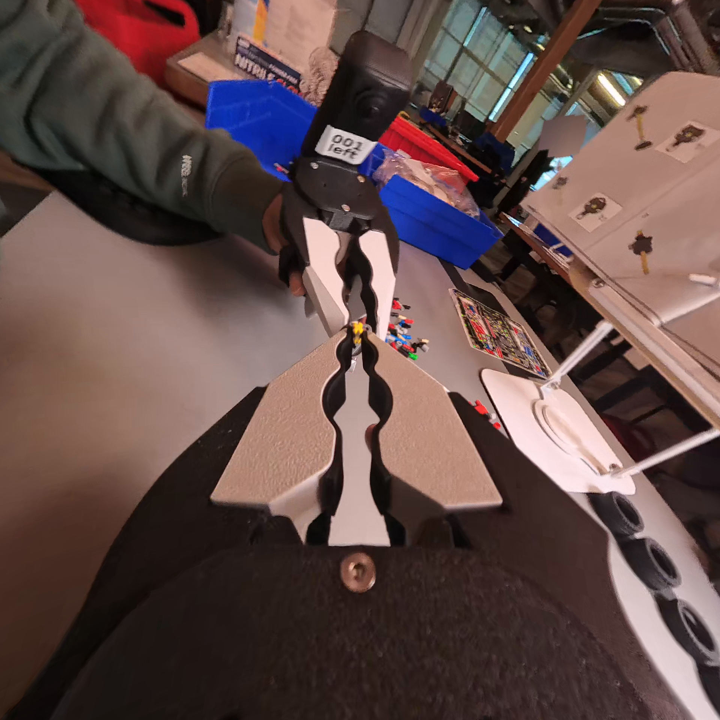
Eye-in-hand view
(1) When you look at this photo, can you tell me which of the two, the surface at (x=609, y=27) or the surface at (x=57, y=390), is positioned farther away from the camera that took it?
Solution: the surface at (x=609, y=27)
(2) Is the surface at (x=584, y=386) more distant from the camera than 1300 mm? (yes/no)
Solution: yes
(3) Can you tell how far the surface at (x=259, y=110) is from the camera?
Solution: 523 mm
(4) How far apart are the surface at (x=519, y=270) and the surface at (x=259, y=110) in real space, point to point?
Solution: 3930 mm
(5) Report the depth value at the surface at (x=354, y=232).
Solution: 245 mm
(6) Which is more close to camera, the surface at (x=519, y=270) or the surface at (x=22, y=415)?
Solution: the surface at (x=22, y=415)
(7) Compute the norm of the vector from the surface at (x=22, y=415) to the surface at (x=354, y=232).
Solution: 234 mm
